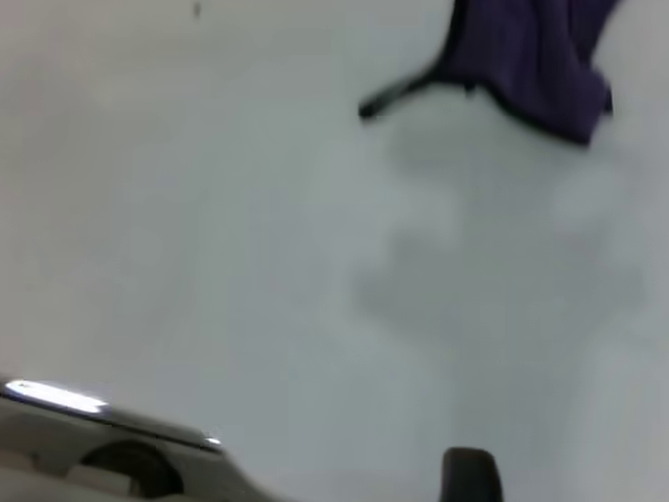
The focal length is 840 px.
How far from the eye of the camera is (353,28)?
1.568ft

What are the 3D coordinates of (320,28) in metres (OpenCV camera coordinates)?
(-0.008, -0.125, 0.479)

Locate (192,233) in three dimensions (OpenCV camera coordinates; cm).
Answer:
(-8.3, -1.0, 49.3)

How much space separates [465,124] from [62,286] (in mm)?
252

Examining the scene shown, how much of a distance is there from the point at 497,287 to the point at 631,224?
8.5 centimetres

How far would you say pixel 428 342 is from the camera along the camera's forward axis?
1.614ft

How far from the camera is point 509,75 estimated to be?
467mm

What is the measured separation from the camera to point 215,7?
48.1 cm

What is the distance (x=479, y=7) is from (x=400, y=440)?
0.828 feet

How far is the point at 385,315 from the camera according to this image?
492 mm

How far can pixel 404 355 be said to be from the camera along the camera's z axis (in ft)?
1.618

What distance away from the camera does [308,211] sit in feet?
1.603

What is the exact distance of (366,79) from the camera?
0.480 meters

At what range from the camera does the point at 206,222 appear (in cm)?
49.2

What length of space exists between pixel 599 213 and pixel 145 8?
28.2cm

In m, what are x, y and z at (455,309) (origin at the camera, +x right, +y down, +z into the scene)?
(0.071, 0.034, 0.489)

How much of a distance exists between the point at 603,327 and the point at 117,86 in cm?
31.2

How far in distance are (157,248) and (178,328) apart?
0.049 m
